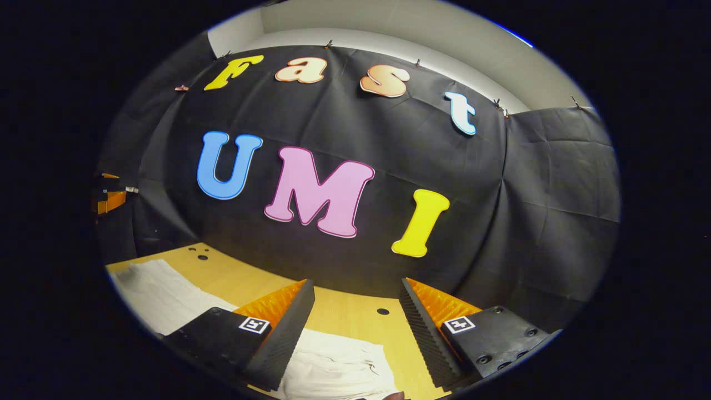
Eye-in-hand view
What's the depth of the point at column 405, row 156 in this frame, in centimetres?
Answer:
62.2 cm
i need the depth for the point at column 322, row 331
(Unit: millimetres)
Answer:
404 mm
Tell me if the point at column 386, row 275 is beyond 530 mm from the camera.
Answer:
Yes
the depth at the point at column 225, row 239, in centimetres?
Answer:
60.9 cm
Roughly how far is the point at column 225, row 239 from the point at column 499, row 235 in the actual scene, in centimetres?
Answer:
126.2 cm
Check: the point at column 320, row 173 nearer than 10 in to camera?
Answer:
No
